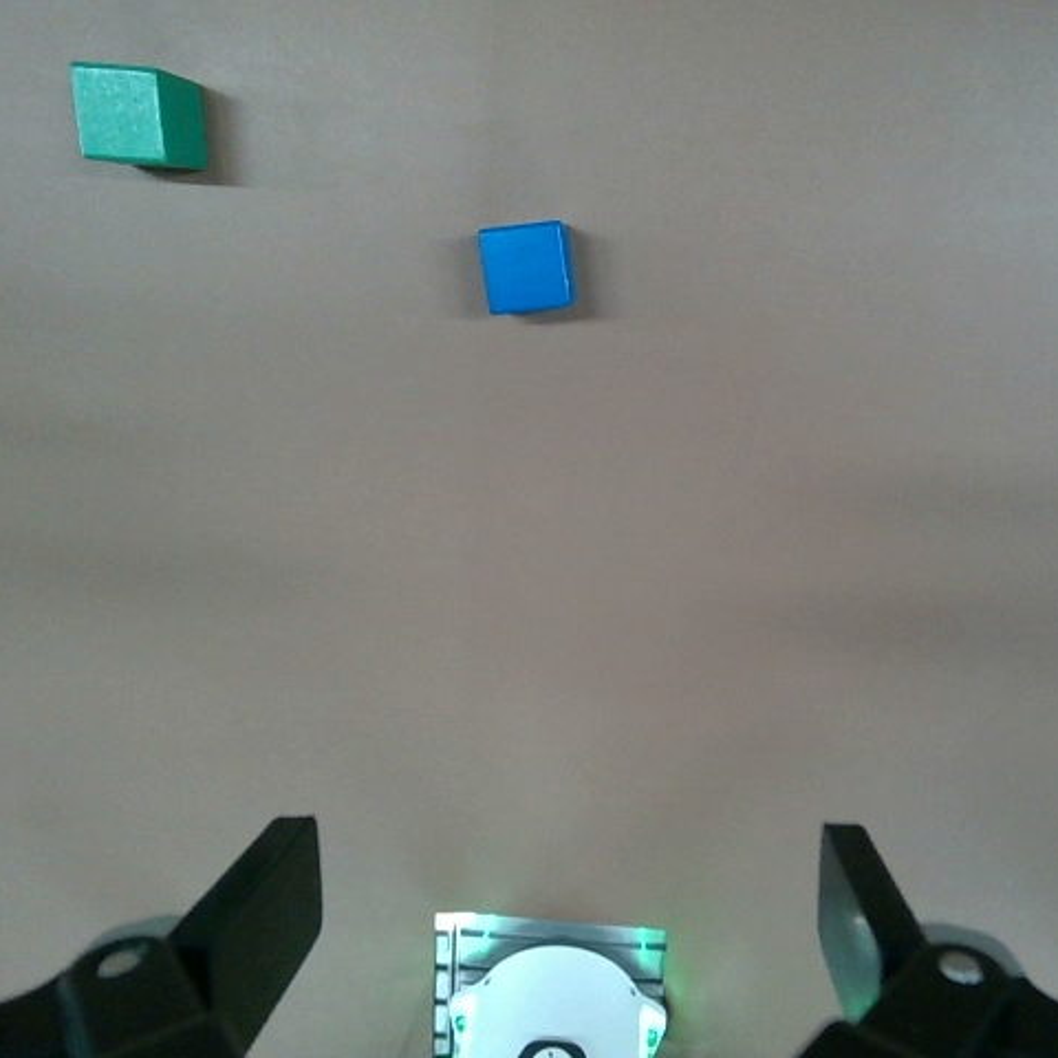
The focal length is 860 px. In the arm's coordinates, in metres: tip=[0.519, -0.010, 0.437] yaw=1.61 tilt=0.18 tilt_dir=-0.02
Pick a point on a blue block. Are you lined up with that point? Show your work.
Blue block: pixel (525, 254)
Spot straight below the gripper: (619, 433)
Gap right in the image ≈ -0.053 m
Gap up in the image ≈ 0.117 m
Image right, in the arm's axes = (cos(yaw), sin(yaw)) = (cos(1.61), sin(1.61)) = (-0.039, 0.999)
Image up, in the arm's axes = (-sin(yaw), cos(yaw)) = (-0.999, -0.039)
Move = gap right · image right + gap up · image up = -0.053 · (-0.039, 0.999) + 0.117 · (-0.999, -0.039) = (-0.115, -0.058) m
New position = tip + move = (0.519, -0.010) + (-0.115, -0.058) = (0.404, -0.068) m
Distance to move = √((-0.115)² + (-0.058)²) = 0.129 m
Lined up (within 0.02 m)? 0.129 ≥ 0.02, so no
